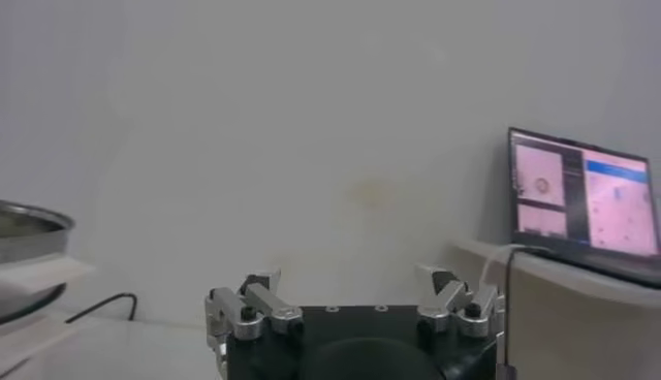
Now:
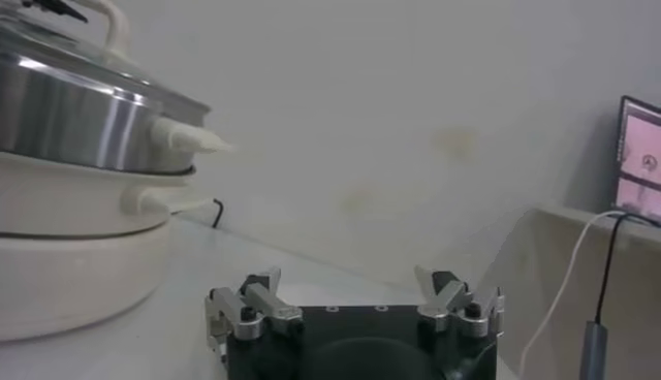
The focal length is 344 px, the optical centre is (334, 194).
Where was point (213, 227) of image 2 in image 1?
[128, 320]
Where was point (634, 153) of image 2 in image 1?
[527, 178]
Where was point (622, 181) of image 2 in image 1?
[521, 207]
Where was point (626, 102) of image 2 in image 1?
[512, 133]
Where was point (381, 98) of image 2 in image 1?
[285, 162]
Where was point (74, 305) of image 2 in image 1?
out of view
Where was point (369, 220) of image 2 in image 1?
[293, 282]
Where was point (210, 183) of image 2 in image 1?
[119, 274]
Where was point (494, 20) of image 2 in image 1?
[381, 74]
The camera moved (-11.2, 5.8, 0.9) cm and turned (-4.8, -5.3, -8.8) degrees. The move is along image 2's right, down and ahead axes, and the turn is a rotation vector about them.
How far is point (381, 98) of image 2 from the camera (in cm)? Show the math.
Same point in image 1: (285, 162)
Lens distortion: small
With the camera's turn undone = (285, 162) rotated by (4.8, 5.3, 8.8) degrees = (324, 128)
Parallax in x = 324 − 381 = -57 px
Pixels from centre = 324 − 334 = -10 px
Depth = (focal length × move right − pixels from centre × move ahead) ÷ parallax = (344 × (-11.2) − (-10) × 0.9) ÷ (-57) = (-3852.8 − (-9)) ÷ (-57) = -3843.8 ÷ (-57) = 67.4 cm
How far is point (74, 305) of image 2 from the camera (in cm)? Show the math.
Same point in image 1: out of view, so can't triangulate
Depth by eye ≈ 28.3 cm
